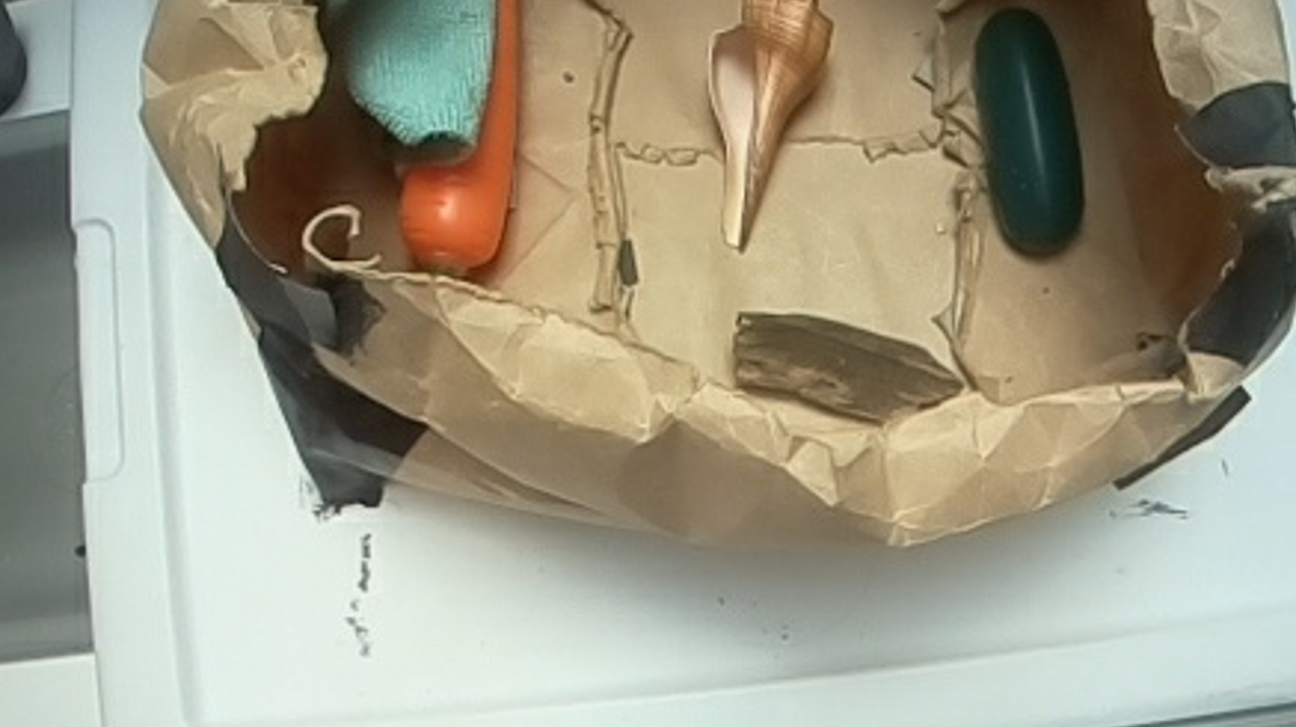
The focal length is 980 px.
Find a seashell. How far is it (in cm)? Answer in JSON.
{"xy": [769, 60], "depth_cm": 28.1}
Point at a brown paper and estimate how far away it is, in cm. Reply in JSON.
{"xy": [570, 393], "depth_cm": 17.9}
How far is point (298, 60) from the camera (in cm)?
20.4
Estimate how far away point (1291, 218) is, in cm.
17.8
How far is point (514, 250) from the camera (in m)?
0.300
